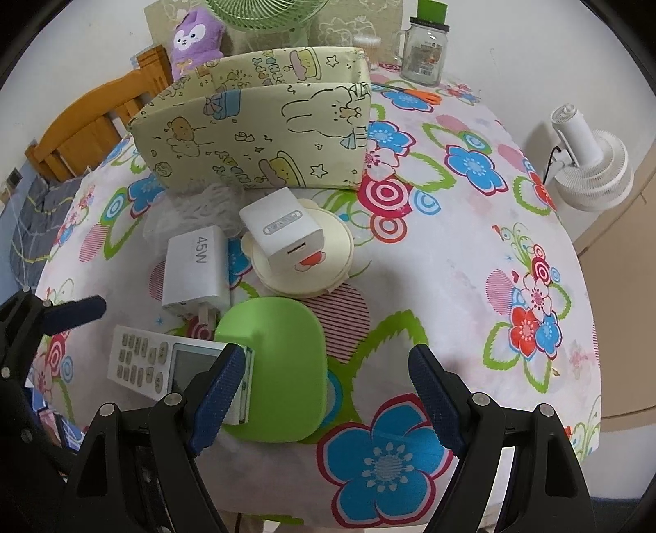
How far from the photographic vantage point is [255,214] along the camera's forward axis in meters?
0.156

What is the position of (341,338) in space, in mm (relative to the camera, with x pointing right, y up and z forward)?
(10, -36, 156)

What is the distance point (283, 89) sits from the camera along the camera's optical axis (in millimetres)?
123

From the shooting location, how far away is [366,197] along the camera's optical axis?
0.673 ft

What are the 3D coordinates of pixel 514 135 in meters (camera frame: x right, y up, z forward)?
(0.557, 0.430, 0.495)

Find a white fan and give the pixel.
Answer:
[591, 163]

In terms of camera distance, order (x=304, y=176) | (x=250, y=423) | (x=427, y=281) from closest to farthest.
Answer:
(x=250, y=423)
(x=427, y=281)
(x=304, y=176)

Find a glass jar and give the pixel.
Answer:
[424, 53]

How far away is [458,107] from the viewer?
30.3cm

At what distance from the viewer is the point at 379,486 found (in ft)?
0.370

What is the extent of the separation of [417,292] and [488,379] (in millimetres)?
82

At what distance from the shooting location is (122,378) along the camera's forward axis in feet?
0.401

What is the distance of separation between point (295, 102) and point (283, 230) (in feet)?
0.279

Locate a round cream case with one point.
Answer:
(328,262)

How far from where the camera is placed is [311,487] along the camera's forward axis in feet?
0.375

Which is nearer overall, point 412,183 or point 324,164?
point 324,164

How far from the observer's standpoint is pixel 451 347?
0.149 meters

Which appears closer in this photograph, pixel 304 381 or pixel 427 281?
pixel 304 381

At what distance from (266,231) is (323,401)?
10.6 cm

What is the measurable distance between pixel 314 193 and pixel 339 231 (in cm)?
5.1
